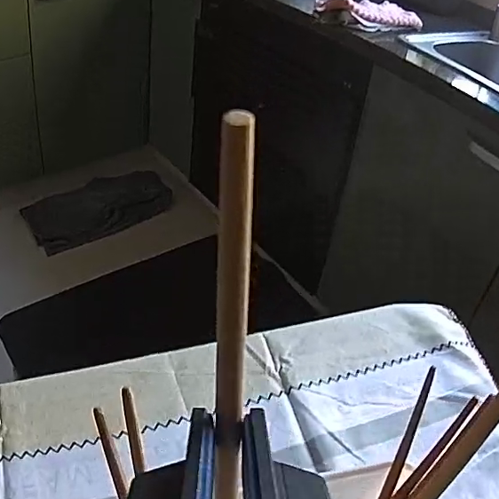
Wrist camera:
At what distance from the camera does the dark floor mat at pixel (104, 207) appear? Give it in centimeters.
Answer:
178.0
